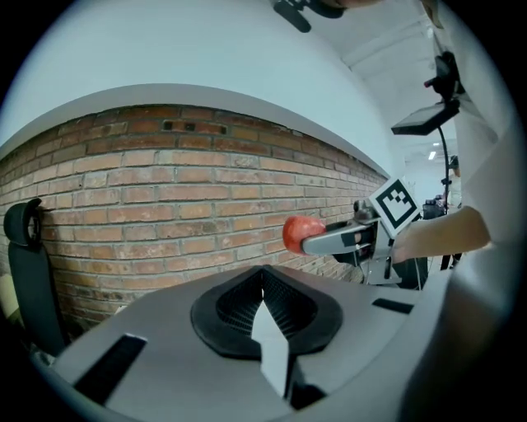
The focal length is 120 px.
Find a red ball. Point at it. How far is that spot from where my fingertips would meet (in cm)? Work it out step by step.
Where the fingertips would meet: pixel (270, 266), depth ≈ 11.0 cm
Red ball: pixel (299, 227), depth ≈ 19.3 cm
Forward = object depth − fingertip depth = 19.3 − 11.0 = 8.3 cm
Right of the fingertips ≈ 5.2 cm
Down from the fingertips ≈ -2.3 cm
Distance = √(forward² + right² + down²) = √(8.3² + 5.2² + (-2.3)²) = 10.1 cm
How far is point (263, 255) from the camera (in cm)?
49.8
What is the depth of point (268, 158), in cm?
48.8
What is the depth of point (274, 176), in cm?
50.7
